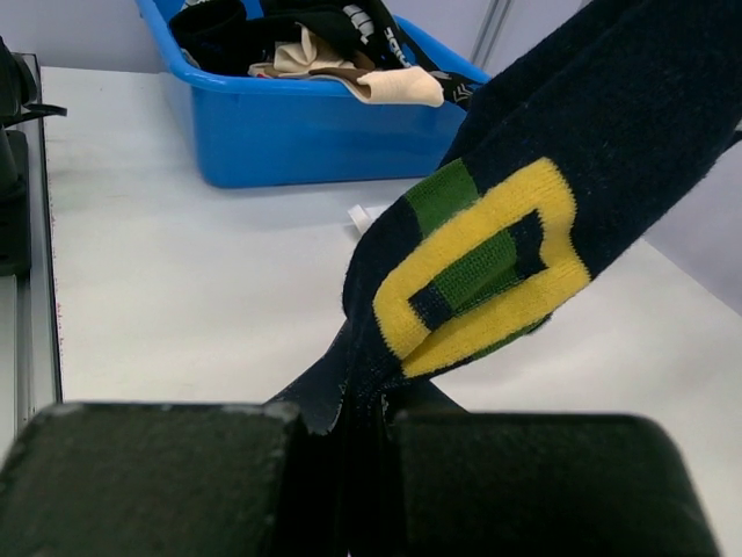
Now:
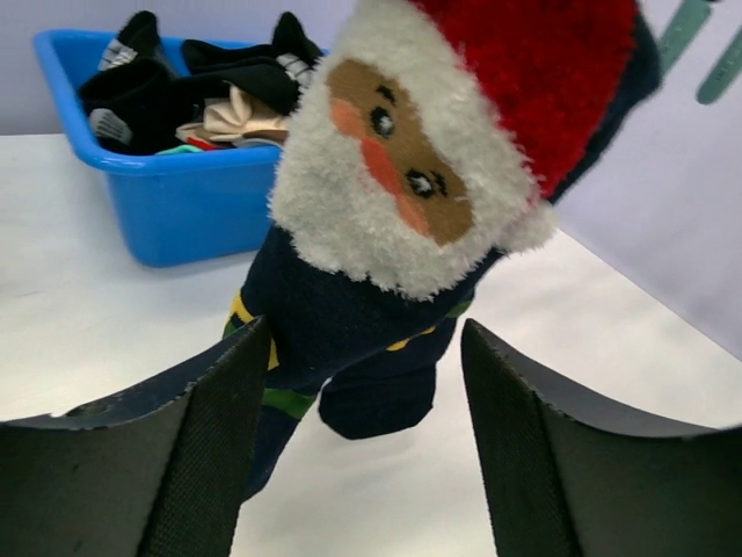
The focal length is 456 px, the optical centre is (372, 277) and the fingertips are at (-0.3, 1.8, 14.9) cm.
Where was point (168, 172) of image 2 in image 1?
[247, 92]
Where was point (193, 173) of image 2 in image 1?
[267, 96]
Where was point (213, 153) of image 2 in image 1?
[286, 81]
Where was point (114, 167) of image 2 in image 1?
[200, 82]
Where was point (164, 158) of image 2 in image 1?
[243, 79]
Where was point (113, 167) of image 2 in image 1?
[199, 82]
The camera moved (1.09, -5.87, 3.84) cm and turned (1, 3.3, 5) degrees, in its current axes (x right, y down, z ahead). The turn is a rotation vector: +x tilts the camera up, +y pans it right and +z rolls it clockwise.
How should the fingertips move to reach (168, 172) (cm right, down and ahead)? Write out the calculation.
Match in image 1: (247, 92)
Lens distortion: small
Without the rotation = (247, 92) rotated by (-1, -3.3, -5) degrees = (204, 111)
Shift in y = 111 − 172 = -61 px
Pixels from centre = 111 − 277 = -166 px
Depth = (focal length × move down − pixels from centre × move ahead) ÷ shift = (456 × (-5.87) − (-166) × 3.84) ÷ (-61) = (-2676.72 − (-637.44)) ÷ (-61) = -2039.28 ÷ (-61) = 33.4 cm
Right of the camera ≈ -15.1 cm
Down from the camera ≈ -7.8 cm
Offset = (right, down, depth) − fingertips = (-15.1, -7.8, 33.4) − (-0.3, 1.8, 14.9) = (-14.8, -9.6, 18.5) cm
Would the fingertips close on that exact spot? no
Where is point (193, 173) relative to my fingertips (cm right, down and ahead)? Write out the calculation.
Match in image 1: (267, 96)
Lens distortion: small
Without the rotation = (267, 96) rotated by (-1, -3.3, -5) degrees = (224, 113)
Shift in y = 113 − 173 = -60 px
Pixels from centre = 113 − 277 = -164 px
Depth = (focal length × move down − pixels from centre × move ahead) ÷ shift = (456 × (-5.87) − (-164) × 3.84) ÷ (-60) = (-2676.72 − (-629.76)) ÷ (-60) = -2046.96 ÷ (-60) = 34.1 cm
Right of the camera ≈ -13.6 cm
Down from the camera ≈ -7.9 cm
Offset = (right, down, depth) − fingertips = (-13.6, -7.9, 34.1) − (-0.3, 1.8, 14.9) = (-13.3, -9.7, 19.2) cm
Would the fingertips close on that exact spot? no
